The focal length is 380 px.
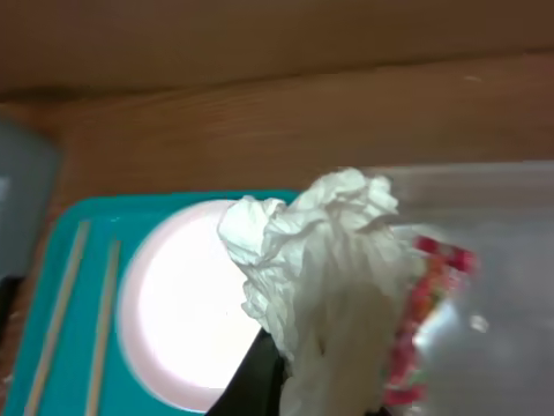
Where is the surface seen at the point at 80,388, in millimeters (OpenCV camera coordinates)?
(-189, 174, 369)

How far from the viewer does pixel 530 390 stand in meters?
0.268

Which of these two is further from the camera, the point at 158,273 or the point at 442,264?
the point at 158,273

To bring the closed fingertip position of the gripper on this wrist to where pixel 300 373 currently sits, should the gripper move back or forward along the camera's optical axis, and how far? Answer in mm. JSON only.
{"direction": "back", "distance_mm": 22}

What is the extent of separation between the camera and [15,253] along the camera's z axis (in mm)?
417

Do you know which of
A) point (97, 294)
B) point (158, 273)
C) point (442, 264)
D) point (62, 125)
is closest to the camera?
point (442, 264)

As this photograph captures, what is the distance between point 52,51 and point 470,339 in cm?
51.7

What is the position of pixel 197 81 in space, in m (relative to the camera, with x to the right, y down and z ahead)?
(-0.097, -0.156, 0.466)

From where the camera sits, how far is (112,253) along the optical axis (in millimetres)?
411

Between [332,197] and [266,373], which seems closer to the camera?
[266,373]

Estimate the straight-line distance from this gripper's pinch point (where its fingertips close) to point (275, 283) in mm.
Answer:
18

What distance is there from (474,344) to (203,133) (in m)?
0.348

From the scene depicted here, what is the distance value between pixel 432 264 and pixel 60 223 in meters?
0.393

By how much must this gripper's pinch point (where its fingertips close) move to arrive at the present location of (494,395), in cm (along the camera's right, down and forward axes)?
(16.0, 10.8, 17.8)

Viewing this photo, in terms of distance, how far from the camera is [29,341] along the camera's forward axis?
39.6cm

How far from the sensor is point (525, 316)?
0.935 feet

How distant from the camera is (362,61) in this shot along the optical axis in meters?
0.408

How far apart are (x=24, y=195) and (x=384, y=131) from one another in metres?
0.400

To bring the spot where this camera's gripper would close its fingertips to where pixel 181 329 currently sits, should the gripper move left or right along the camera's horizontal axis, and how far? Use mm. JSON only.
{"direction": "left", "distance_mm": 94}

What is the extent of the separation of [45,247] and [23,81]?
0.223m

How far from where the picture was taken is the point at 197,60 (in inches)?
16.87

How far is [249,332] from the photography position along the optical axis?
339 millimetres

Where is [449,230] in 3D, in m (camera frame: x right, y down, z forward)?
(0.154, 0.020, 0.325)

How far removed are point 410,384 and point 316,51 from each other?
33.3cm

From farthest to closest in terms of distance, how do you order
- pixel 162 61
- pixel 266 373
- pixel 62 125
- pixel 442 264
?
pixel 62 125 → pixel 162 61 → pixel 442 264 → pixel 266 373

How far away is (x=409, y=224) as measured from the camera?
0.329 m

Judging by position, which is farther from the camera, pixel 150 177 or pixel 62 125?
pixel 62 125
